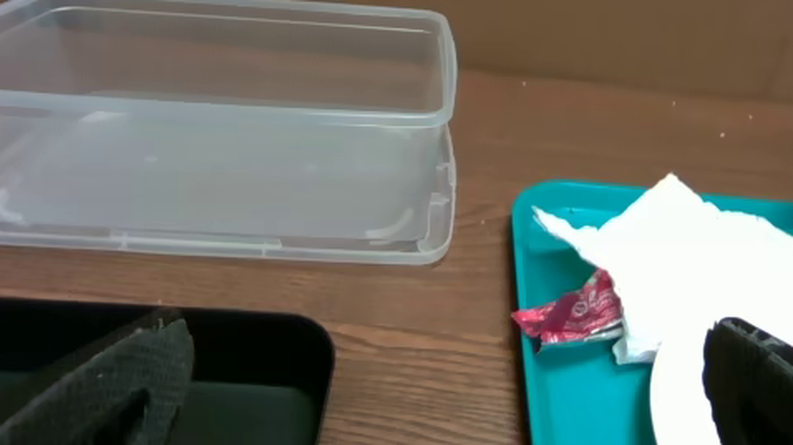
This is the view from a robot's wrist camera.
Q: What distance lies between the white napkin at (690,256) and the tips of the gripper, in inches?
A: 11.3
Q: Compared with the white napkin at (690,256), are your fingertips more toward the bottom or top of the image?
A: bottom
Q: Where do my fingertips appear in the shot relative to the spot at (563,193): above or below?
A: below
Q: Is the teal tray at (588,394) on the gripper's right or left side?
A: right
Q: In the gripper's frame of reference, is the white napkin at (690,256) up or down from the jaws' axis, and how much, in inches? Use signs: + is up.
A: -5.4
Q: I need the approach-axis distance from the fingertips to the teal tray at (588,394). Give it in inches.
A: 4.6
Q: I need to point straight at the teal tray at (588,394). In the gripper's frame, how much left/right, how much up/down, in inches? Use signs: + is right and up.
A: 2.7, -6.2
